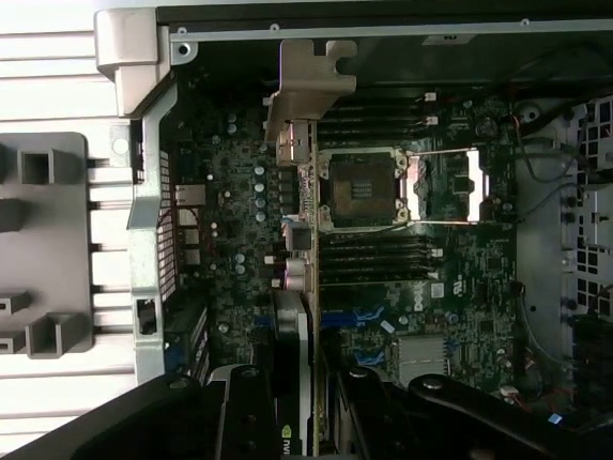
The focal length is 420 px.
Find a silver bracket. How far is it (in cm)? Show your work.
Pixel: (131, 46)
Edges: (130, 9), (137, 115)
Span in pixels = √((137 - 130)² + (115 - 9)²) = 106 px
Physical span ≈ 5.6 cm
Depth = focal length × physical span / span in pixels = 420 × 5.6 / 106 = 22.2 cm
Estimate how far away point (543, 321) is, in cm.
40.5
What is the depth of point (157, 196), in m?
0.24
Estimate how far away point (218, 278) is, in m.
0.38
